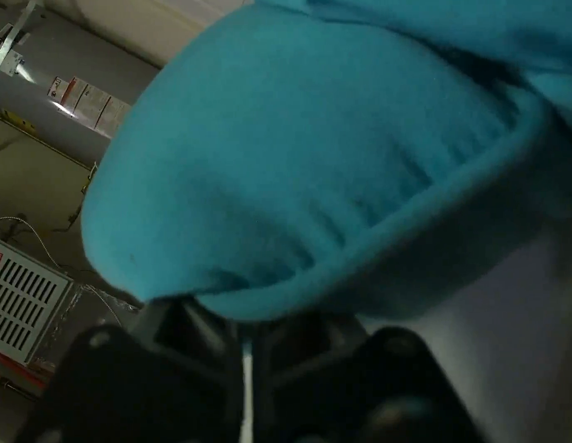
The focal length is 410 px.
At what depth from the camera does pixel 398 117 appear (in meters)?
0.075

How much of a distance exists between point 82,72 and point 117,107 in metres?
0.245

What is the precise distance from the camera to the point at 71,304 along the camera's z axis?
1.569 meters

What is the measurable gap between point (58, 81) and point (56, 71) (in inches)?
1.92

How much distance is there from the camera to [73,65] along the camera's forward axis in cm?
169.3

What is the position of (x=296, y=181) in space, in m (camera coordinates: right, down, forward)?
(0.002, -0.007, 0.080)

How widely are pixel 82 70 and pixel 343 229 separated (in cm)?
200.4

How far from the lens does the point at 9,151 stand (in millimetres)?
2049

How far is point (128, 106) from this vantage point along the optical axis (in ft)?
5.753

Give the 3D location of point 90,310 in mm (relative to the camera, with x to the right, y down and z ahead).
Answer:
(-787, 382, 1620)

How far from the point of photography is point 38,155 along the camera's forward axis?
2.100m

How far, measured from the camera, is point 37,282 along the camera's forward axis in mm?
1429

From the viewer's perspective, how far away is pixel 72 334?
1.599 metres

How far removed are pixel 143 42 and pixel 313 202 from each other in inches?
84.65

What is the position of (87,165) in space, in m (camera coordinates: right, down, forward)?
(-0.968, -0.253, 1.873)

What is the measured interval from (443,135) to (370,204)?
1.9 cm

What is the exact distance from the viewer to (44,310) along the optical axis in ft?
4.681

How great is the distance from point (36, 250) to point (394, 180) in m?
1.810
